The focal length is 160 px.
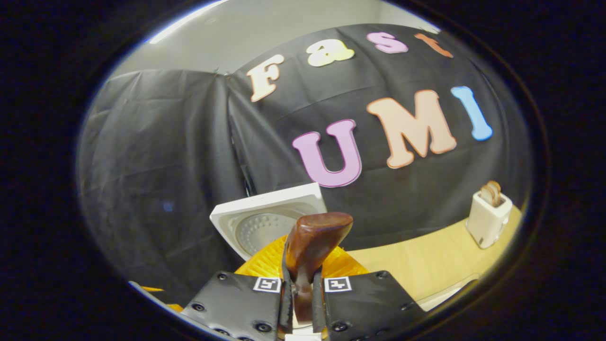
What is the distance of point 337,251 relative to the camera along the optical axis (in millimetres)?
101

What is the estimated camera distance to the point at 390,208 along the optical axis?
1.854 ft

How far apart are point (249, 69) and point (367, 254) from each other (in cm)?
126.9

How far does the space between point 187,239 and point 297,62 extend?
1.256 meters

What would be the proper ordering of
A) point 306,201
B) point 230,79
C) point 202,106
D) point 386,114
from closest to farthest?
1. point 306,201
2. point 386,114
3. point 202,106
4. point 230,79

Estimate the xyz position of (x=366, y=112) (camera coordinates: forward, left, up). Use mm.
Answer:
(536, -254, 283)

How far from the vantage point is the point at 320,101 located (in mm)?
593

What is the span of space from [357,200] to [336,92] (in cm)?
54.3

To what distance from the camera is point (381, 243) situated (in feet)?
1.961

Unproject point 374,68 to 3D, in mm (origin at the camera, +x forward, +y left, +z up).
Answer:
(478, -324, 549)

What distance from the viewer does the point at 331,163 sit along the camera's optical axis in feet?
2.079

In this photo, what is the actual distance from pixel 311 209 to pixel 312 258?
145 millimetres

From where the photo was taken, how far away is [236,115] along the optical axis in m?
0.690

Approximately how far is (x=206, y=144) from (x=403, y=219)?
1.008m

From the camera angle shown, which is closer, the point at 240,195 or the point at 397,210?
the point at 397,210

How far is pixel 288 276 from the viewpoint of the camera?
0.233 feet

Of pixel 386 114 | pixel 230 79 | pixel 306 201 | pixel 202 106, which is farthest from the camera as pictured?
pixel 230 79

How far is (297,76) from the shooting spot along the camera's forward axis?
0.621 m

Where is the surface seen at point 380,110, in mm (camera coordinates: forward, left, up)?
(511, -309, 290)

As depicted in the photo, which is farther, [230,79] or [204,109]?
[230,79]

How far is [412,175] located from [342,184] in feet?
1.009

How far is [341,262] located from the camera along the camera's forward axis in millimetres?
87
